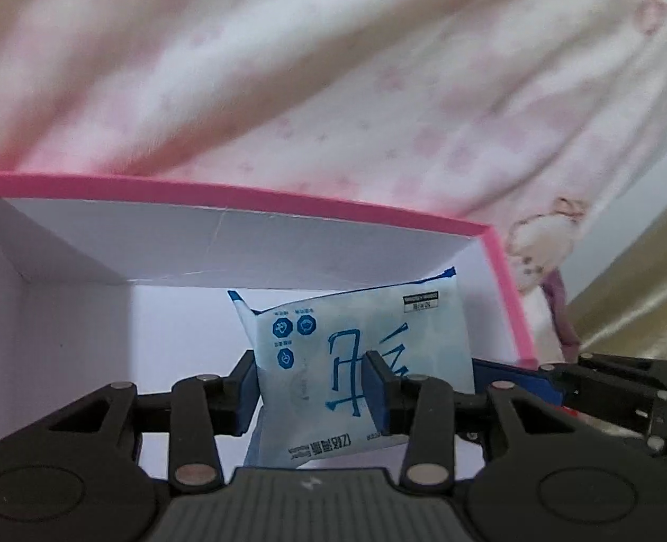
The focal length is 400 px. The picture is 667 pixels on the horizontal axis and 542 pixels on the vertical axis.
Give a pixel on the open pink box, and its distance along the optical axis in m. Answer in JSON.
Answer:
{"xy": [221, 195], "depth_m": 0.162}

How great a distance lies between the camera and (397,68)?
173mm

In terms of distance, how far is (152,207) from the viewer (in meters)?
0.157

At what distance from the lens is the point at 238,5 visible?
12.8cm

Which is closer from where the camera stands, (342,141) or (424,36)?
(424,36)

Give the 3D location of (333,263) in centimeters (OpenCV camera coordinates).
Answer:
(0.0, -0.5, 24.0)

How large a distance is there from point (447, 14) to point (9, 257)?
258mm

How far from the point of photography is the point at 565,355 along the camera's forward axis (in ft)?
1.252

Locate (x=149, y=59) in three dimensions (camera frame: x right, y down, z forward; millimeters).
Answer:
(-73, -86, 131)

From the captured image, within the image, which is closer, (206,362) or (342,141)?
(342,141)

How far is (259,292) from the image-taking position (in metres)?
0.259

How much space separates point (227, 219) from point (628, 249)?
0.804 metres

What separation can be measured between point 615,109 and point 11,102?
0.366 m

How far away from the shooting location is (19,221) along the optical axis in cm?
13.7

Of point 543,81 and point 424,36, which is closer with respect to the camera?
point 424,36

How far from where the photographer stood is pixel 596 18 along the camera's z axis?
0.162 metres

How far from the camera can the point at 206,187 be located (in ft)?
0.512

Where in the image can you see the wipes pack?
(358, 360)

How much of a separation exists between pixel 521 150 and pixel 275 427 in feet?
0.692
